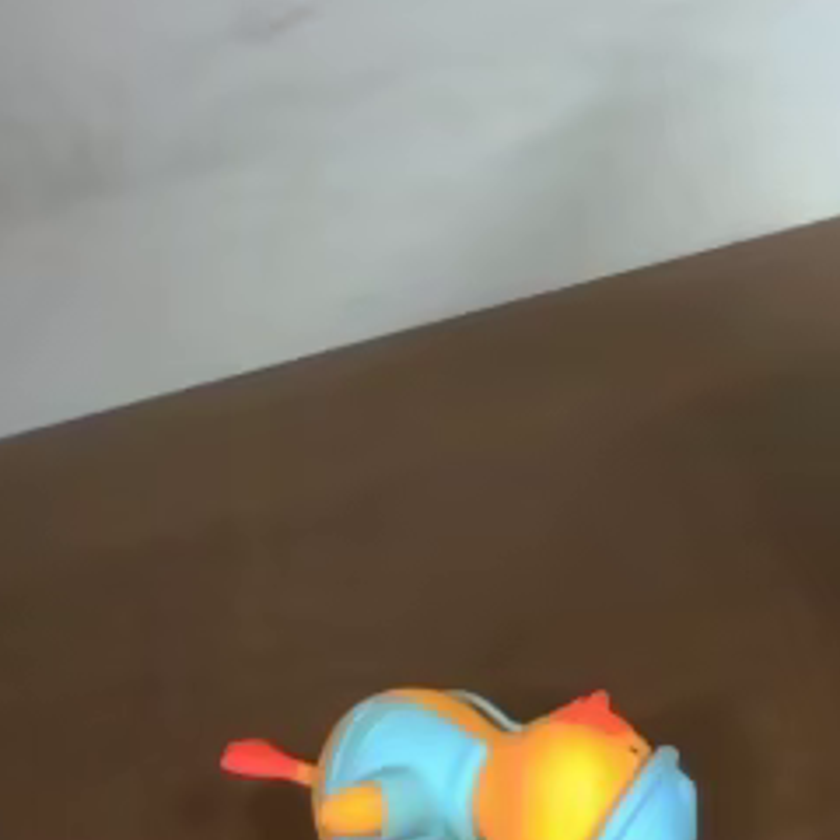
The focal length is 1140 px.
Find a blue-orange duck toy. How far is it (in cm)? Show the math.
Location: (446, 785)
Edges: (315, 810), (693, 820)
Size in the image = √((693 - 315)² + (820 - 810)²) = 378 px
Physical size ≈ 9.3 cm
Distance = focal length × physical size / size in the image = 1140 × 9.3 / 378 = 28.0 cm
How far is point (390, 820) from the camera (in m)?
0.277
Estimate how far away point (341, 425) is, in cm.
54.7
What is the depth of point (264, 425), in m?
0.567
